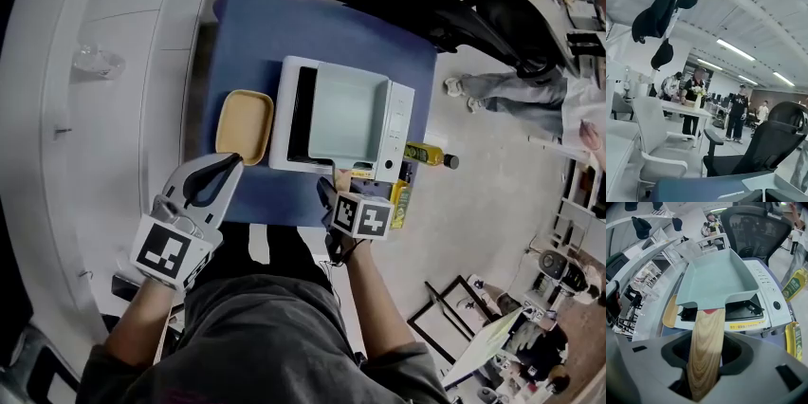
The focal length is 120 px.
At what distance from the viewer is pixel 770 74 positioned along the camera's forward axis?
13.887 feet

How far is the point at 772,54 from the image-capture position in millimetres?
3347

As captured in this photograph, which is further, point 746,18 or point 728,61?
point 728,61

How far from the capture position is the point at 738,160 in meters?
1.089

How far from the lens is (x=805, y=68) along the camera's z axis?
9.863 feet

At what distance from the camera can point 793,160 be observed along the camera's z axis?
2.334 metres

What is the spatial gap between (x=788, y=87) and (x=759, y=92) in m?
1.238

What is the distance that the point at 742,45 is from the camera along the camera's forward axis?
372.8cm

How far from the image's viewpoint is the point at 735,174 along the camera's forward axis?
67.4 cm

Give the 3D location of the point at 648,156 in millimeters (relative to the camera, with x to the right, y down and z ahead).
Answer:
(-378, 312, 744)

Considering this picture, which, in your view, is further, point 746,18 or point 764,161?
point 746,18

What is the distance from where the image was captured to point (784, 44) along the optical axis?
102.97 inches

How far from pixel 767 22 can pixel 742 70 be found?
279.0 centimetres

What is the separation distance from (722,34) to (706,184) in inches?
154.67

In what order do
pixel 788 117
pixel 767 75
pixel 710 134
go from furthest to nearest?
1. pixel 767 75
2. pixel 710 134
3. pixel 788 117

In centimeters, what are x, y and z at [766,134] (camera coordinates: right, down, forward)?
(27.7, 15.8, 52.8)

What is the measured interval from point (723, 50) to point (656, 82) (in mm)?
2567

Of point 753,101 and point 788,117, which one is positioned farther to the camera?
point 753,101

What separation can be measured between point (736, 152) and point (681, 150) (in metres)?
1.659

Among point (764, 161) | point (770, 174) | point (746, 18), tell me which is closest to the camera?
point (770, 174)

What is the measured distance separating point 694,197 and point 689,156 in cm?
78.0

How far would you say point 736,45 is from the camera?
3906mm

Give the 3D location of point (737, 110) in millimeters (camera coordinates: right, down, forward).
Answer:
(759, 236, 3073)
